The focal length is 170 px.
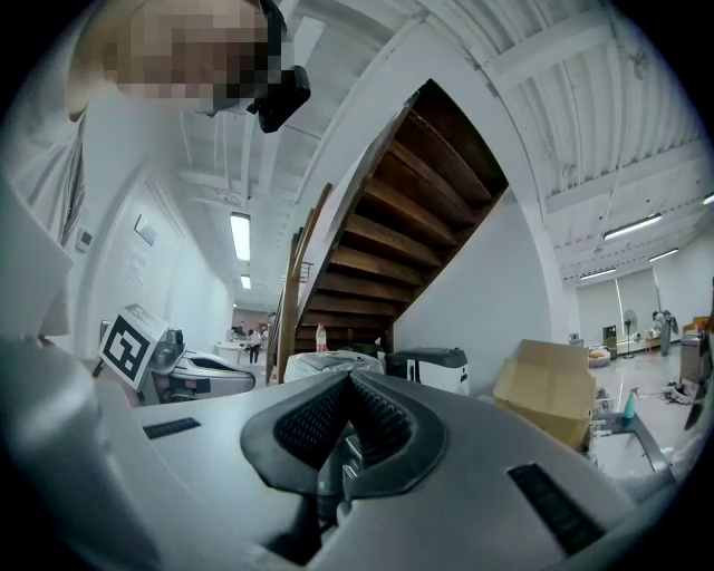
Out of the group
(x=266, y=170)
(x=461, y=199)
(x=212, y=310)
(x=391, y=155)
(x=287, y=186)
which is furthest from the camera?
(x=212, y=310)

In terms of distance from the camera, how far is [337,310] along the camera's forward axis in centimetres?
165.1

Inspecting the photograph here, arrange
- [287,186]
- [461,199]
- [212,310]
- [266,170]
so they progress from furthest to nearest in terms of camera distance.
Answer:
[212,310], [287,186], [461,199], [266,170]

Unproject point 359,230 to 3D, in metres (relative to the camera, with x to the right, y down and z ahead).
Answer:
(0.033, -0.385, 1.119)

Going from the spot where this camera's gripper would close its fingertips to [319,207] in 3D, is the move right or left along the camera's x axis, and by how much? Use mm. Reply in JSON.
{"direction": "left", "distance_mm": 283}

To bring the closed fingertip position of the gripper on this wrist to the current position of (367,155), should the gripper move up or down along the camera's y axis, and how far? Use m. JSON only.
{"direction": "up", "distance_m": 0.834}

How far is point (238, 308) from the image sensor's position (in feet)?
12.616

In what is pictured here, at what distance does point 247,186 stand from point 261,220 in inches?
34.55

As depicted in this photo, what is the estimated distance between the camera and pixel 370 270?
139.5cm

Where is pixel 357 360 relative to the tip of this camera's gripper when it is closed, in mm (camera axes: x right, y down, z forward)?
(22, 388, 837)

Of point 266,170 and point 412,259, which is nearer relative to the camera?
point 266,170

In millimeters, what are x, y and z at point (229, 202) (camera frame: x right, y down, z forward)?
(-1132, -757, 1214)

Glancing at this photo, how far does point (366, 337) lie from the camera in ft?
7.121

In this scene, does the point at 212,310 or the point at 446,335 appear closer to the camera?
the point at 446,335

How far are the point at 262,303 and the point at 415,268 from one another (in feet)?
12.540

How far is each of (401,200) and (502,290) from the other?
45.44 inches

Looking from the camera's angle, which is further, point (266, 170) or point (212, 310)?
point (212, 310)

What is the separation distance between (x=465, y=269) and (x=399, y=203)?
95.8 cm

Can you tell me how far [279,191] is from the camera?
56.76 inches

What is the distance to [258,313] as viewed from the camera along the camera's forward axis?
4074 mm

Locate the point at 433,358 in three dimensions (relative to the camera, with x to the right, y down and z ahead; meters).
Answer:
(0.612, 0.565, 1.183)

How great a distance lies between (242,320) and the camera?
3.856 meters

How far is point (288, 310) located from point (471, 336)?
5.898 ft

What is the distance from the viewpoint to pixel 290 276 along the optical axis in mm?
1711

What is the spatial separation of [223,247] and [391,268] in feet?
9.084

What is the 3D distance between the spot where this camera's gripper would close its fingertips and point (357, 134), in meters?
1.157

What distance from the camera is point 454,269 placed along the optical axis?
156.3 cm
